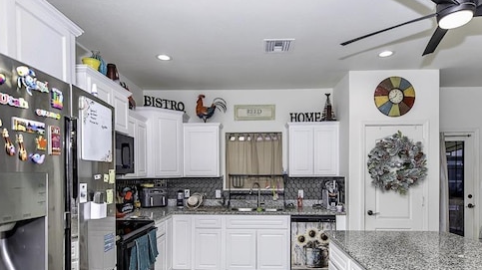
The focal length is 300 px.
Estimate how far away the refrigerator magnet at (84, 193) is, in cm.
149.2
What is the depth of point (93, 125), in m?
1.63
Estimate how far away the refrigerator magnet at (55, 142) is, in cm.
128.8
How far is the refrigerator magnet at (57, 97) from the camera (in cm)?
131.2
